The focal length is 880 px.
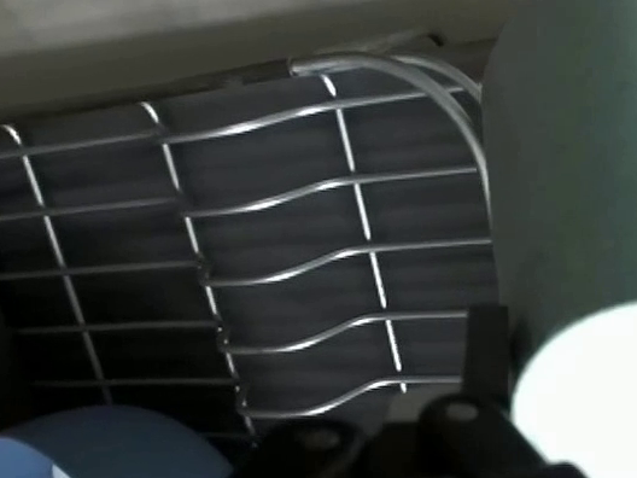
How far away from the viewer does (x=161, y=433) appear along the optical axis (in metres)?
0.410

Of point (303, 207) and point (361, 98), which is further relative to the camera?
point (303, 207)

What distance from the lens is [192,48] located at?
451 millimetres

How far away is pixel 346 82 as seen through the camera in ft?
1.171

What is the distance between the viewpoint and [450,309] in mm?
375

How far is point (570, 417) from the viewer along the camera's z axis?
155 millimetres

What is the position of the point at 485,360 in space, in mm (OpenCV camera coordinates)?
(26, 19, 137)

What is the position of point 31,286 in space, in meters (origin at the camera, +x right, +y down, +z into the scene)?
(-0.143, 0.025, 0.495)

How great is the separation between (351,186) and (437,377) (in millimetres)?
92

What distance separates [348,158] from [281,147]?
32 millimetres

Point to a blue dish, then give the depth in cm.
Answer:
(148, 471), 38.8 cm

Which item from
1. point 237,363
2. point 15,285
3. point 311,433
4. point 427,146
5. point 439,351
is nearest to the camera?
point 311,433

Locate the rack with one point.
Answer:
[208,277]

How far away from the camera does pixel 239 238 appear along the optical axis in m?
0.418

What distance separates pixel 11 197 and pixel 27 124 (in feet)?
0.143

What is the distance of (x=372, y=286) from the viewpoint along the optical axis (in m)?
0.392

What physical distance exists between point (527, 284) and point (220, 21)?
309 mm

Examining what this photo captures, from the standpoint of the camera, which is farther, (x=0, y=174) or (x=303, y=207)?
(x=0, y=174)

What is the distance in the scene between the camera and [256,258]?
0.418 m
